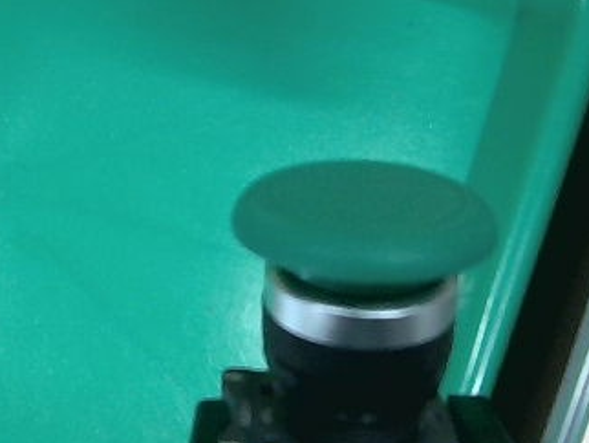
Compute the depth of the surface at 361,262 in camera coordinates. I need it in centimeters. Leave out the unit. 12.7
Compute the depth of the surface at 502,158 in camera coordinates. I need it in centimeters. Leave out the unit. 25.8
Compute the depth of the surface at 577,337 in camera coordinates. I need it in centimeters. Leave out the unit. 22.5
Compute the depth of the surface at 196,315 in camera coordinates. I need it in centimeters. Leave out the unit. 28.7
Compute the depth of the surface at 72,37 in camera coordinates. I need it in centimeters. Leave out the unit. 26.0
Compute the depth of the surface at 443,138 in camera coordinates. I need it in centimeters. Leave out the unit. 26.7
